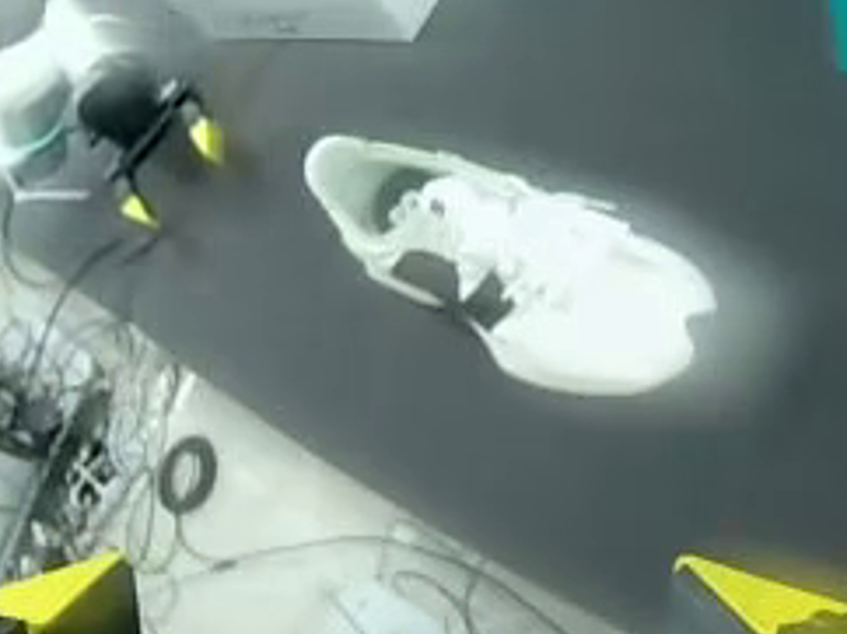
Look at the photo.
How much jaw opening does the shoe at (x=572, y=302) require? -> 3.5 inches
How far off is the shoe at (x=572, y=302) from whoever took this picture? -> 15.9 inches
